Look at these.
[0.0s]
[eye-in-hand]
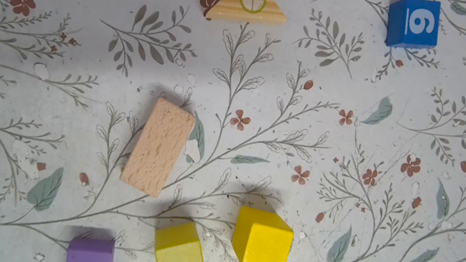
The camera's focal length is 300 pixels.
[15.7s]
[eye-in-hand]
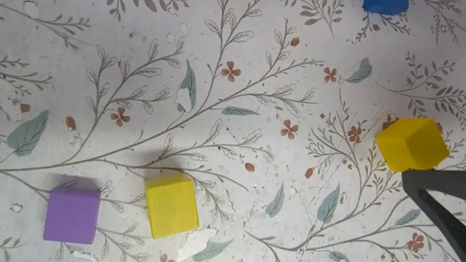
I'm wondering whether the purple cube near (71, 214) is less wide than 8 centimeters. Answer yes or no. Yes
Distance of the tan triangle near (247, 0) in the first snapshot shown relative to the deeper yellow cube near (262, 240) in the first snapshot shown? 15.2 centimeters
